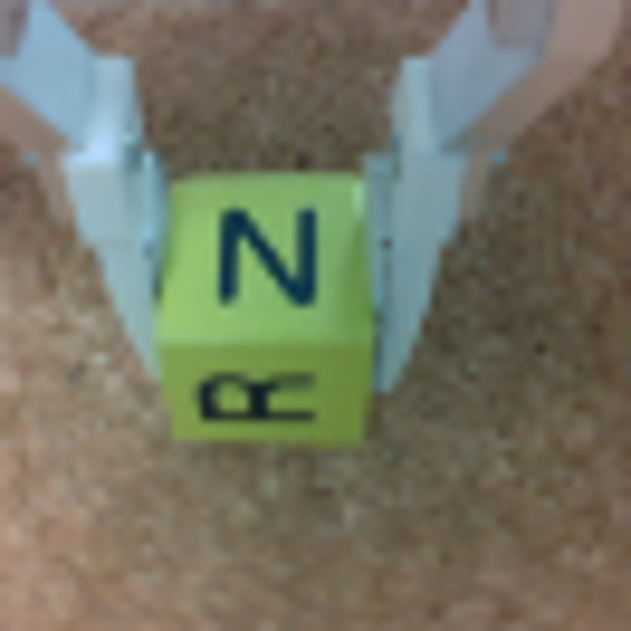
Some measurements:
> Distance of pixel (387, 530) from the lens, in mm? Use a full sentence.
Relative to the camera, pixel (387, 530) sits at a depth of 193 mm.
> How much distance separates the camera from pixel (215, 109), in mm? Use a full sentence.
The depth of pixel (215, 109) is 247 mm.
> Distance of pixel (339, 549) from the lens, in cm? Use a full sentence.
Pixel (339, 549) appears at a camera distance of 19.1 cm.
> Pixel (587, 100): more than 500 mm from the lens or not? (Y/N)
N
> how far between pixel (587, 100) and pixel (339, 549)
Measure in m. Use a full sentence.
The straight-line distance between pixel (587, 100) and pixel (339, 549) is 0.130 m.
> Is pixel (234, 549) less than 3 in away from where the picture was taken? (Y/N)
N
